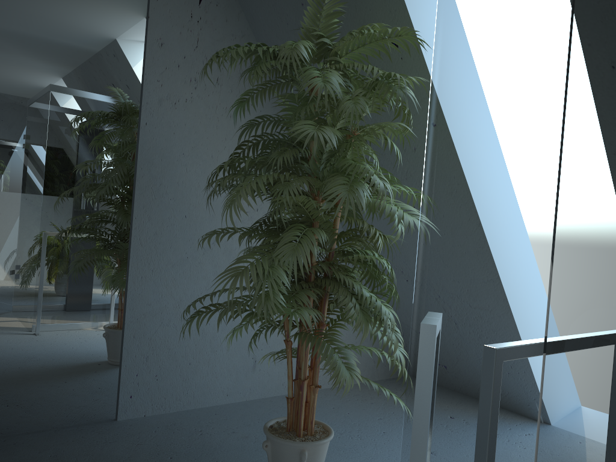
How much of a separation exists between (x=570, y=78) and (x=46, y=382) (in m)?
2.71

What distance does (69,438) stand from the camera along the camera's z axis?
8.19 ft

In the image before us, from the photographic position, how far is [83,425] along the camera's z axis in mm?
2664

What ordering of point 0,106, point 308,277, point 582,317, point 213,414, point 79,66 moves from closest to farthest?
point 582,317, point 308,277, point 0,106, point 79,66, point 213,414

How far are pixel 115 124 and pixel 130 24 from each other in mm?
513

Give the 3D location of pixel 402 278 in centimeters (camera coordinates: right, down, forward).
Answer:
(61, 31, 345)

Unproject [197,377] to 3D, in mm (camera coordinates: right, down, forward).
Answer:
(-624, 828, 3015)

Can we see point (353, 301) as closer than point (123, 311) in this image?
Yes

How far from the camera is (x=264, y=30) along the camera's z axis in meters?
3.03

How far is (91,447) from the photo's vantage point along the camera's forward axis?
7.92ft

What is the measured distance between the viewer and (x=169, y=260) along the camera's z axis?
2.88m

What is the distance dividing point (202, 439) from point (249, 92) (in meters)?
1.66

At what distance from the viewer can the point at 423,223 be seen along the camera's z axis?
477mm

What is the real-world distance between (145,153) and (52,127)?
45cm

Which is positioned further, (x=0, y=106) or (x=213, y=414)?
(x=213, y=414)

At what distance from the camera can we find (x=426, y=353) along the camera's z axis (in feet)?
1.44

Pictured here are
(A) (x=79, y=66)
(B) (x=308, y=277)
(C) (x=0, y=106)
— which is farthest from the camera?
(A) (x=79, y=66)

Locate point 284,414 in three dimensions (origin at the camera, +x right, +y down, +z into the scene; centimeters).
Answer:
(-13, 105, 304)

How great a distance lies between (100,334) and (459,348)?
2554mm

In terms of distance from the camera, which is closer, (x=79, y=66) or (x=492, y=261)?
(x=492, y=261)

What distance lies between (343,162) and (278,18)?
55.9 inches

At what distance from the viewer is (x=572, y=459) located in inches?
17.2

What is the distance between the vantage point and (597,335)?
0.43 metres
